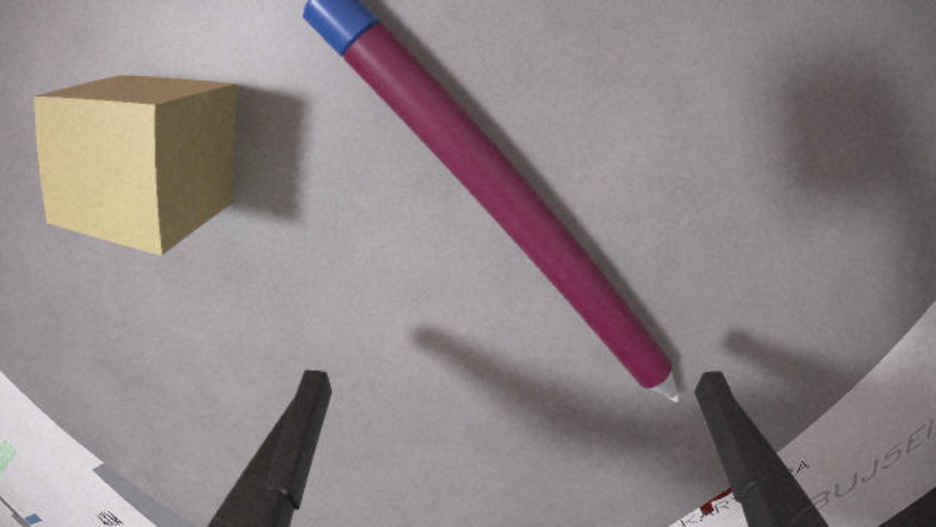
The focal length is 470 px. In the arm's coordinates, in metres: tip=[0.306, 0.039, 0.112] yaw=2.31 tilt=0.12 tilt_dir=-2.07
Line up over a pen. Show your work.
Pen: pixel (490, 182)
Spot straight below the gripper: (517, 318)
Error right in the image ≈ -0.007 m
Error up in the image ≈ 0.038 m
Image right, in the arm's axes = (cos(yaw), sin(yaw)) = (cos(2.31), sin(2.31)) = (-0.674, 0.739)
Image up, in the arm's axes = (-sin(yaw), cos(yaw)) = (-0.739, -0.674)
Move = error right × image right + error up × image up = -0.007 × (-0.674, 0.739) + 0.038 × (-0.739, -0.674) = (-0.023, -0.031) m
Goal = tip + move = (0.306, 0.039) + (-0.023, -0.031) = (0.283, 0.008) m
Distance to move = √((-0.023)² + (-0.031)²) = 0.039 m
Already lined up (within 0.02 m)? 0.039 ≥ 0.02, so no
